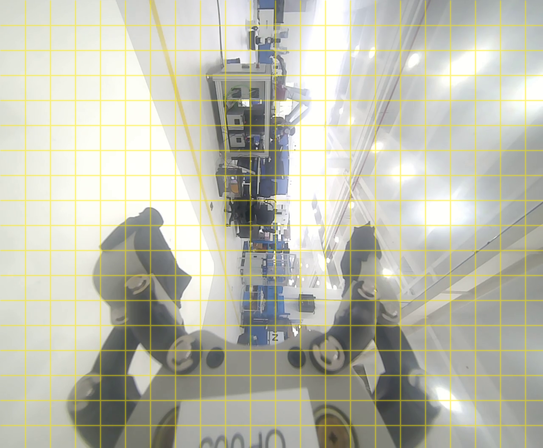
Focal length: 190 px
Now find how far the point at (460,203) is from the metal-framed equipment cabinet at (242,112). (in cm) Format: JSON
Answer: {"estimate_cm": 424}
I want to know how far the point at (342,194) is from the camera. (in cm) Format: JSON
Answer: {"estimate_cm": 688}
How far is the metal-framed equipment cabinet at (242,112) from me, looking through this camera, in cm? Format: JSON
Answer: {"estimate_cm": 317}
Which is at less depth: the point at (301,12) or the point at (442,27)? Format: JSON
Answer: {"estimate": "point at (442,27)"}
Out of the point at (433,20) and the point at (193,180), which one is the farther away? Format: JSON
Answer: {"estimate": "point at (433,20)"}
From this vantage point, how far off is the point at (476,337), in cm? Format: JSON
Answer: {"estimate_cm": 351}
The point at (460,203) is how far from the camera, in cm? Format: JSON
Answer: {"estimate_cm": 346}
